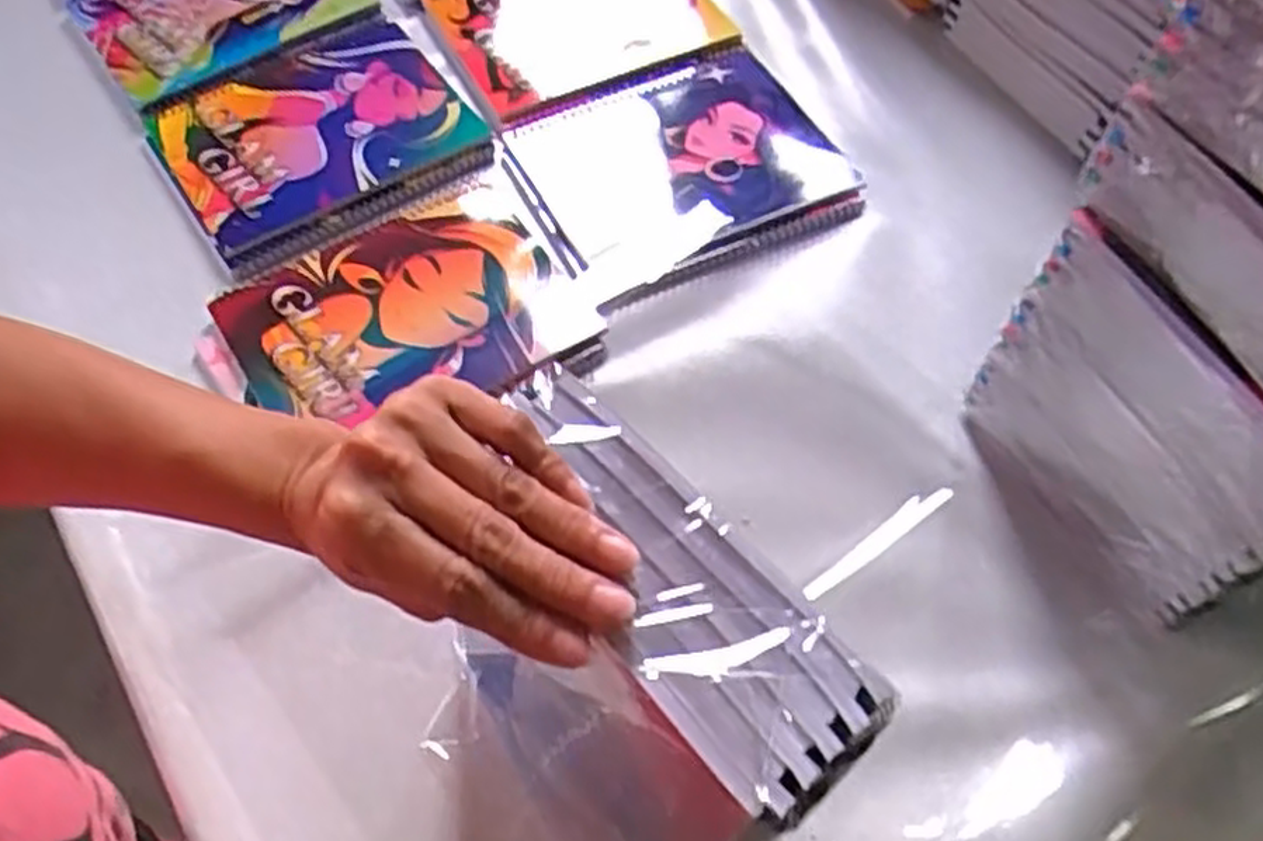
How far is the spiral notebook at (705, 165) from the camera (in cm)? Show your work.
Endpoints: (552, 228), (818, 127)
Actual size ≈ 19.0 cm
Size in the image = sqrt((818 - 552)^2 + (228 - 127)^2) = 285 px
Focal length ≈ 980 px
Depth = focal length * actual size / size in the image = 980 * 19.0 / 285 = 65.3 cm
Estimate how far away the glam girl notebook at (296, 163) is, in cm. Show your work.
Endpoints: (186, 208), (449, 84)
Actual size ≈ 20.0 cm
Size in the image = sqrt((449 - 186)^2 + (208 - 84)^2) = 291 px
Depth = focal length * actual size / size in the image = 980 * 20.0 / 291 = 67.4 cm
